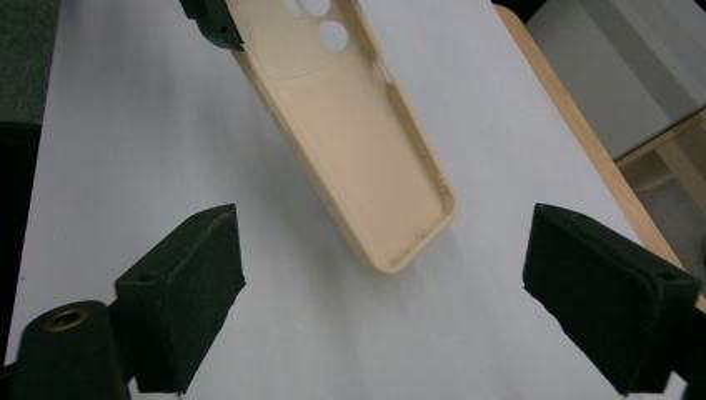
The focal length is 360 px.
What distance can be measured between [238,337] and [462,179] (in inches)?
8.64

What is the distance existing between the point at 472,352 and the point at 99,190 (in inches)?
9.60

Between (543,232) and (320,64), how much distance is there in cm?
15.2

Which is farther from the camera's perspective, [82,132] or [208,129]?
[208,129]

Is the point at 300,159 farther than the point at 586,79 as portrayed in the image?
No

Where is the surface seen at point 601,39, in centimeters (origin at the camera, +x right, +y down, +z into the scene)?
(92.1, -58.9, 132.2)

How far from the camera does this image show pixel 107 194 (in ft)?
0.649

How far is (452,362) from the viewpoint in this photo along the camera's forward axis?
8.89 inches

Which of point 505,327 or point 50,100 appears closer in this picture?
point 50,100

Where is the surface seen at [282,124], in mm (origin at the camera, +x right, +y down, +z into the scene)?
(-34, -37, 178)

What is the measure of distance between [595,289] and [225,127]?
231 mm

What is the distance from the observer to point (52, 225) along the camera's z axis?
18.0 cm

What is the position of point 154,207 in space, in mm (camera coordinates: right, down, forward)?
(-112, 5, 204)

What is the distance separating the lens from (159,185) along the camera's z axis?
0.211 m

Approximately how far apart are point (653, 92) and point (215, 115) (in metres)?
1.481

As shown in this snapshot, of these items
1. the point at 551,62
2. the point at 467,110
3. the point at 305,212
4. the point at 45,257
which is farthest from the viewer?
the point at 551,62

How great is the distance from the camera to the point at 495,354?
9.47 inches

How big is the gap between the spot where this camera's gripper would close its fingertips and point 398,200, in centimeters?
10.5

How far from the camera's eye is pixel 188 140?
23.3cm

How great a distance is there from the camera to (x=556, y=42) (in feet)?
4.833

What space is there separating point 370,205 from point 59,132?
182mm

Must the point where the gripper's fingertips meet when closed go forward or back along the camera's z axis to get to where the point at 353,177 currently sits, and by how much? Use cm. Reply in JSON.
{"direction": "forward", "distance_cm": 8.9}

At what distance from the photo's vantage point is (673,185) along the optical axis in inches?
71.29

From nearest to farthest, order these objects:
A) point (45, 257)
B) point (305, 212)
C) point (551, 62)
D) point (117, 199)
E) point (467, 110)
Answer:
point (45, 257) < point (117, 199) < point (305, 212) < point (467, 110) < point (551, 62)

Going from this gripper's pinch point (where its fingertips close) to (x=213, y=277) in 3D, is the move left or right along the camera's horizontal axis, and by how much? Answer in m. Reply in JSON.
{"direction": "left", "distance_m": 0.040}

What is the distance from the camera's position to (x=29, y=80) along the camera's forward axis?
2.953 ft

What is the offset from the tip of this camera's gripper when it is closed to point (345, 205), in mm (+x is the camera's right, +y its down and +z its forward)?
(-12, -3, 76)
